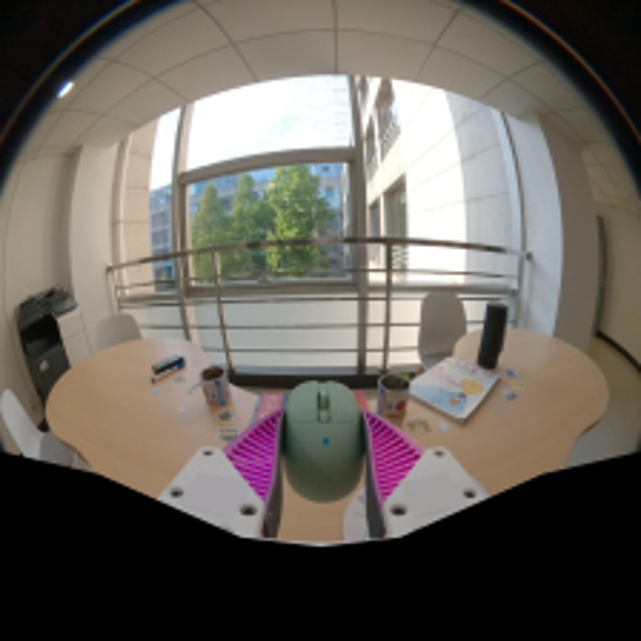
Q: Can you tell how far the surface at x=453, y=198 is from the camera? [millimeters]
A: around 1923 millimeters
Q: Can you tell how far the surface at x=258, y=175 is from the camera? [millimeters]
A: around 1700 millimeters
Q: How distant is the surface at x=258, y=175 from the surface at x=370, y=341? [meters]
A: around 1.601 meters
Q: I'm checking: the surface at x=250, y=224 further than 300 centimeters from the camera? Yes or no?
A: no
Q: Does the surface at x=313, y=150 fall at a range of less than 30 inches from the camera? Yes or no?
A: no
